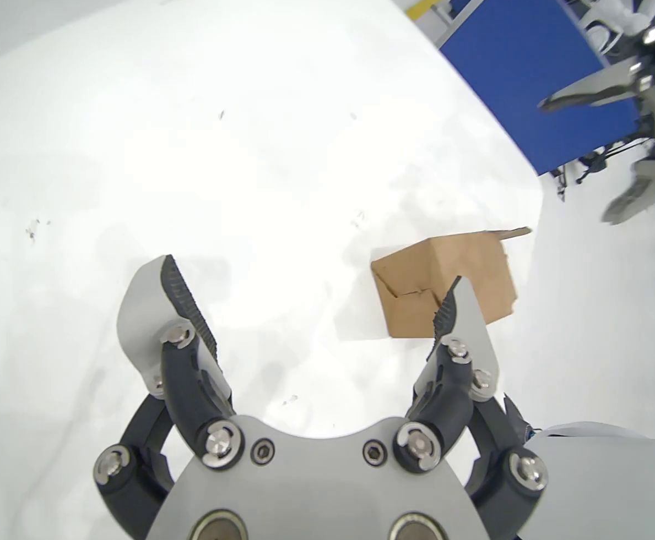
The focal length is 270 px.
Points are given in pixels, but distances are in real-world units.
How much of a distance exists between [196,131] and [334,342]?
22.6 cm

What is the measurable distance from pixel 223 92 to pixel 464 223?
0.34m

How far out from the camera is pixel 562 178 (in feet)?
7.61

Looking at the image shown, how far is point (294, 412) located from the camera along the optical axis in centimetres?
20.9

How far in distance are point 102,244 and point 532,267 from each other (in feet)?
7.32

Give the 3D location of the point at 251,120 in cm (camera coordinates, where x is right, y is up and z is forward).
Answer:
(-7.5, 14.7, 25.3)

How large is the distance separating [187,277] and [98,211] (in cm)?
7.8

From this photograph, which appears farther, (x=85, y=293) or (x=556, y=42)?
(x=556, y=42)

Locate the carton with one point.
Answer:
(443, 284)

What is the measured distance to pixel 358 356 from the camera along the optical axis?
247 millimetres

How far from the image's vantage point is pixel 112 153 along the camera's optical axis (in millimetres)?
190

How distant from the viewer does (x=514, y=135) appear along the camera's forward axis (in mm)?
942

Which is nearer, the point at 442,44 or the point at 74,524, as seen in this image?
the point at 74,524

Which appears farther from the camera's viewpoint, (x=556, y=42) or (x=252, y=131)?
(x=556, y=42)

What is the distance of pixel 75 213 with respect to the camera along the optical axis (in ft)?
0.56

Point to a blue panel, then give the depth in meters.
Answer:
(519, 71), 0.791 meters

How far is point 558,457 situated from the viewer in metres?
0.34

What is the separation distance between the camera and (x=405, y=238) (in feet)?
1.03

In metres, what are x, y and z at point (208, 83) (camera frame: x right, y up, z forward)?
(-0.114, 0.179, 0.241)
